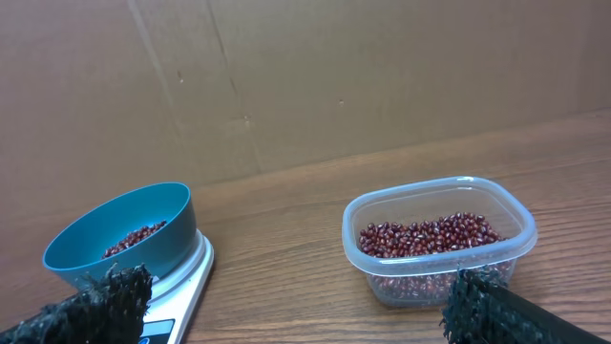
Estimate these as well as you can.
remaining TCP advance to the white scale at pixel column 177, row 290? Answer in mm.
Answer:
191
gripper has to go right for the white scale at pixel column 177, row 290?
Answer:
Nope
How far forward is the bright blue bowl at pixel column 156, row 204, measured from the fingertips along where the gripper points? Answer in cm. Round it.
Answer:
31
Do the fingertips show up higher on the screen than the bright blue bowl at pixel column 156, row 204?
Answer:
Nope
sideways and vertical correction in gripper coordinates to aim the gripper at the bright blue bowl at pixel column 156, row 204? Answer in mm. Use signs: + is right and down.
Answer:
(-215, 158)
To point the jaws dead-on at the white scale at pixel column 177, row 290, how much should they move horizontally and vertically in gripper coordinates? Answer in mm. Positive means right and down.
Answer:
(-145, 200)
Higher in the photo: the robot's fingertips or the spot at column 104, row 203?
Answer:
The spot at column 104, row 203
